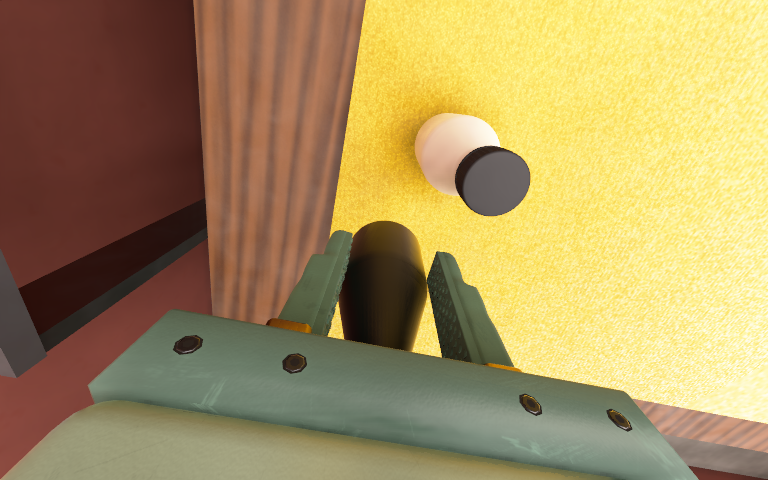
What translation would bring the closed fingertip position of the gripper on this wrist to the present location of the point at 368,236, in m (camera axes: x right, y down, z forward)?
(-0.013, -0.012, 0.017)

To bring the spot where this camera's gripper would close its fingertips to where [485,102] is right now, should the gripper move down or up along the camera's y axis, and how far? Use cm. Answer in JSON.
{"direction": "up", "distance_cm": 14.1}

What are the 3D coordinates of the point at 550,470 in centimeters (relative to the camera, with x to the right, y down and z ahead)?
(2.9, 4.1, 4.9)

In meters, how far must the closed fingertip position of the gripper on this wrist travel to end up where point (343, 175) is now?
0.173

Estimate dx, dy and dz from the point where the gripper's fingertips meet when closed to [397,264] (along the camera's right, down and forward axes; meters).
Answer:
(0.003, 0.003, -0.010)

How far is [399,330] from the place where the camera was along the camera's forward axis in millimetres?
116

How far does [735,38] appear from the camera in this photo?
23.8 cm

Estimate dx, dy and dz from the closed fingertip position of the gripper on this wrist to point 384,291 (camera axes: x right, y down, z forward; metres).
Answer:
(-0.004, 0.014, -0.024)

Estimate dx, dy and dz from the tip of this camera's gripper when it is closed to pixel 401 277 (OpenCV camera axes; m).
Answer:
(0.005, 0.009, -0.015)

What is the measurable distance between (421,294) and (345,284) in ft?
0.130

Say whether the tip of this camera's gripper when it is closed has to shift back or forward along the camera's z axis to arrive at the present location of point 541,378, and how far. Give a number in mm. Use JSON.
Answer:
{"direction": "back", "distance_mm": 86}

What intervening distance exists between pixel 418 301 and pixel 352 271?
37 millimetres

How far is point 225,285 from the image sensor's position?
377mm

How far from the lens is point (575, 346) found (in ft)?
1.300

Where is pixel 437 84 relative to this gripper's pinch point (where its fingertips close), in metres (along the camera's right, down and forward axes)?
(0.046, -0.155, 0.107)

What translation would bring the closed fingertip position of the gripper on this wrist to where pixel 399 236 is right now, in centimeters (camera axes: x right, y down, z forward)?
(0.6, -1.2, 1.7)

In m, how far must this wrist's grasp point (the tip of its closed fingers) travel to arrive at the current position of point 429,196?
0.171

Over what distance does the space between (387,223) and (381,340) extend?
8.9 cm

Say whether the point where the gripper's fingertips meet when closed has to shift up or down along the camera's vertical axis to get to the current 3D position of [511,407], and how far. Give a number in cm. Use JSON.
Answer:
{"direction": "down", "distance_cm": 2.5}

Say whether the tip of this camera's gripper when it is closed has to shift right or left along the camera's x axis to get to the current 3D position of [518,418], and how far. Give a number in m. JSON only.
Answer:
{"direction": "right", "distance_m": 0.023}
